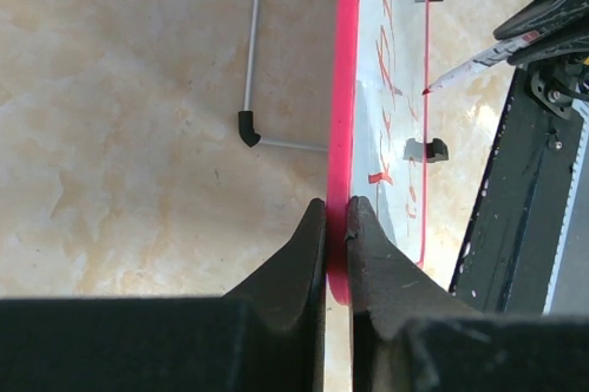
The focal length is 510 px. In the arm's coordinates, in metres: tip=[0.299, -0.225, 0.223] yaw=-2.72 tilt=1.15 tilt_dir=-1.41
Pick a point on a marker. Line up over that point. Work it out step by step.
Marker: at (503, 49)
Going straight down, the gripper lands at: (175, 232)
Error right in the picture ≈ 0.140 m
Error up in the picture ≈ 0.102 m
Picture right, in the arm's axes = (cos(yaw), sin(yaw)) = (cos(-2.72), sin(-2.72)) = (-0.912, -0.409)
Picture up, in the arm's axes = (-sin(yaw), cos(yaw)) = (0.409, -0.912)
Move = error right * picture right + error up * picture up = 0.140 * (-0.912, -0.409) + 0.102 * (0.409, -0.912) = (-0.086, -0.150) m
Goal = tip + move = (0.299, -0.225) + (-0.086, -0.150) = (0.213, -0.375) m
Length of the move = sqrt((-0.086)^2 + (-0.150)^2) = 0.173 m
Lined up to begin with (within 0.02 m)? 0.173 >= 0.02, so no
